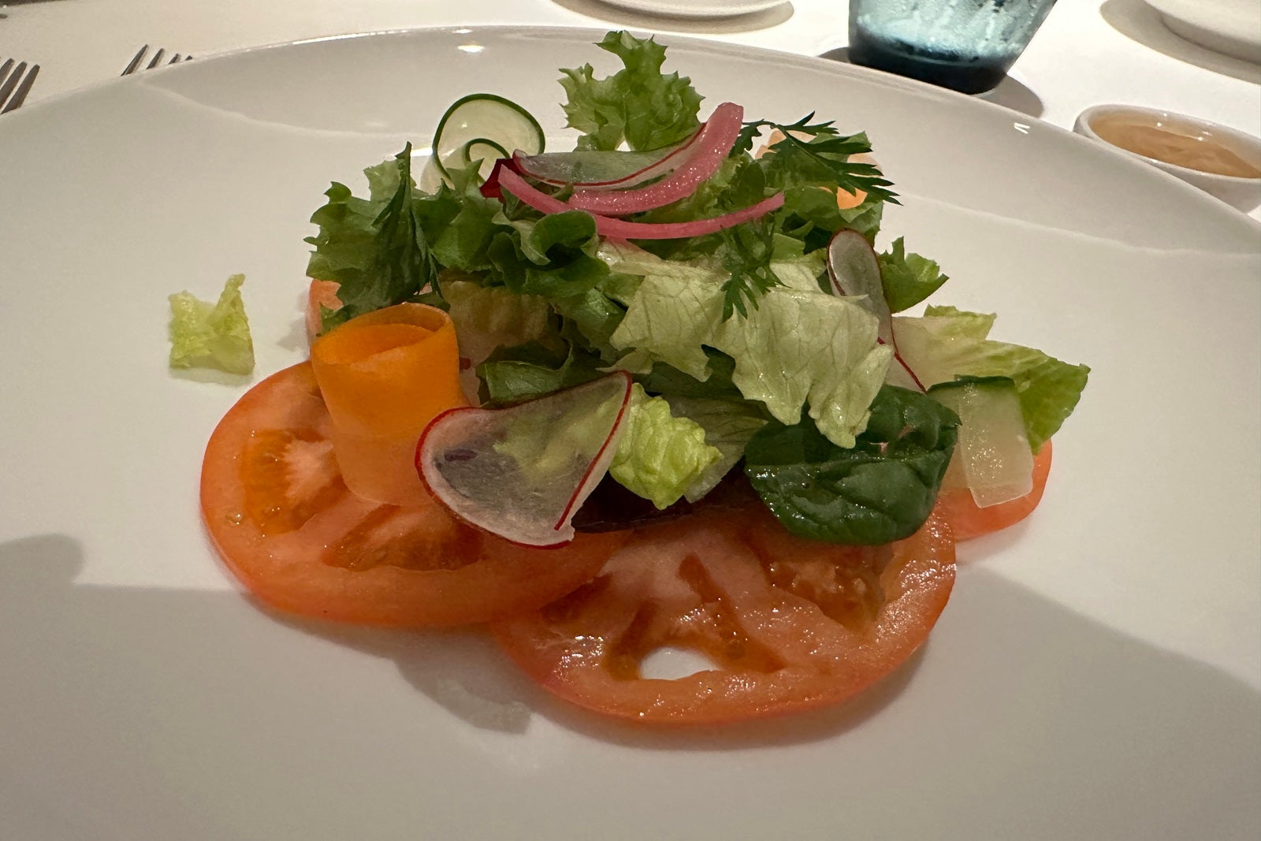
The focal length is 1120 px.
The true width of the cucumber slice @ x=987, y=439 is 1.2 centimeters.
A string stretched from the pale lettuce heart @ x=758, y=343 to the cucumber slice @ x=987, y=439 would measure 4.5 centimeters.
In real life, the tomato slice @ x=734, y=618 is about 7.2 centimeters long.
